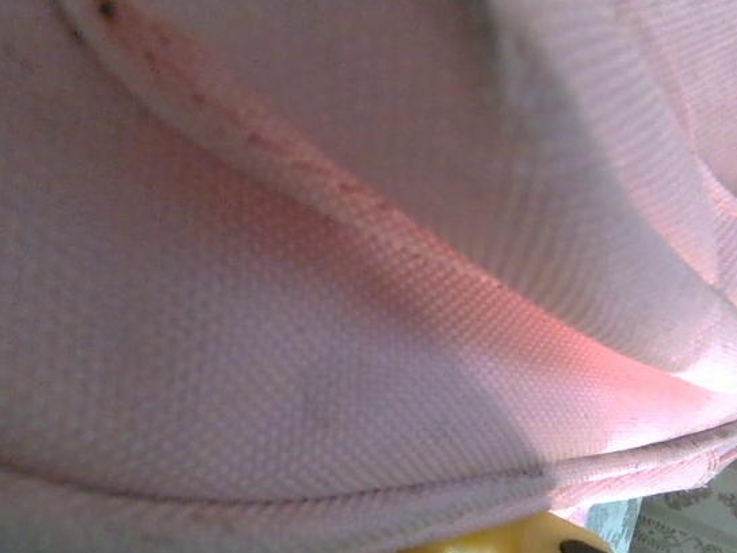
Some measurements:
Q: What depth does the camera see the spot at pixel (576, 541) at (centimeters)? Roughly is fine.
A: The camera is 6cm from the spot at pixel (576, 541).
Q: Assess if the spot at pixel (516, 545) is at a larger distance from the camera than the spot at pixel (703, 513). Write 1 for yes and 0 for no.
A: 0
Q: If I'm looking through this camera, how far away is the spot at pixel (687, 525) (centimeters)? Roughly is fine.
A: Around 61cm.
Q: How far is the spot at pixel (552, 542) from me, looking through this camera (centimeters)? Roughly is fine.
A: It's 6cm away.
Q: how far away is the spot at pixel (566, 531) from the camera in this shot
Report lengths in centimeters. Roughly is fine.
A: Around 6cm.
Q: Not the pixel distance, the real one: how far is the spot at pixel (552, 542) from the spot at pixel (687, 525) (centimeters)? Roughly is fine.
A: Close to 71cm.
